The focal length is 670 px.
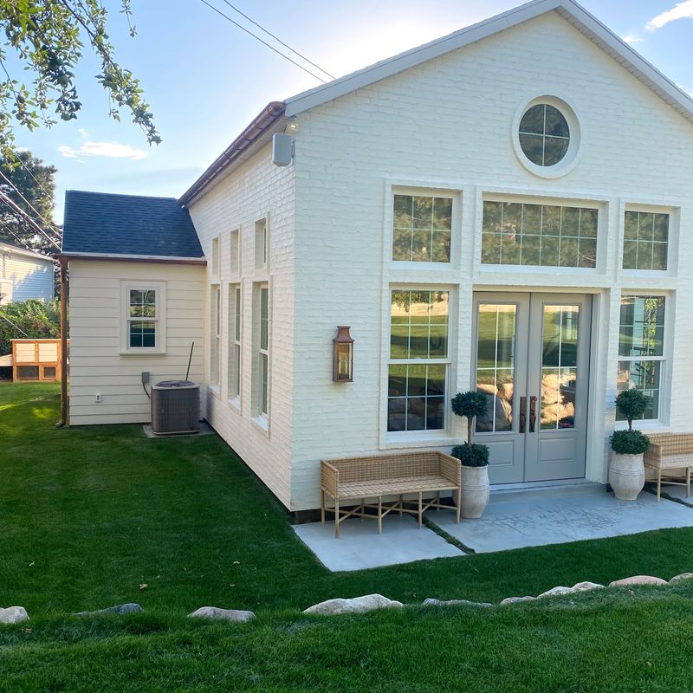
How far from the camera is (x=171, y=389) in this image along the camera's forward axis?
11.9 meters

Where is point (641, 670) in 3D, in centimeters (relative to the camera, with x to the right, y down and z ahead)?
(163, 180, 374)

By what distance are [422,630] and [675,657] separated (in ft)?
4.77

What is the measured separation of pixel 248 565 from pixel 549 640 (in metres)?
3.01

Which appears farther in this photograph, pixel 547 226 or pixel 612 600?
pixel 547 226

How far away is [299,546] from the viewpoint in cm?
673

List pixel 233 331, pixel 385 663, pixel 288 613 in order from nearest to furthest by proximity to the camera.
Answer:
pixel 385 663
pixel 288 613
pixel 233 331

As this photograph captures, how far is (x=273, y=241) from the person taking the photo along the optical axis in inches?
320

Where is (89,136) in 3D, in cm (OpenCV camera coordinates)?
(-555, -454, 1459)

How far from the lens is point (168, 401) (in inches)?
471

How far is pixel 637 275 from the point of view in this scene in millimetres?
8719

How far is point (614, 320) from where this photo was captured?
862 cm

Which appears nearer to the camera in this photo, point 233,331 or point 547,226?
point 547,226

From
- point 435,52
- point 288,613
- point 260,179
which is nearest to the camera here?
point 288,613

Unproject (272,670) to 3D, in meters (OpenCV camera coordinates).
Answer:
(-0.40, 1.76, 3.68)

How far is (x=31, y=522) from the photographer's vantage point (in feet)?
23.7

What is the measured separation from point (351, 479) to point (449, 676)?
3853 mm

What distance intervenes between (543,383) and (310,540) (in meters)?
3.69

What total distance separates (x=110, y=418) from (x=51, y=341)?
284 inches

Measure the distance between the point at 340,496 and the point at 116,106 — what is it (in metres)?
4.26

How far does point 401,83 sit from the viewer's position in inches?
294

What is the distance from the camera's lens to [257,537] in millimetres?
6973

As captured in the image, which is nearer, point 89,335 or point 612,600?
point 612,600
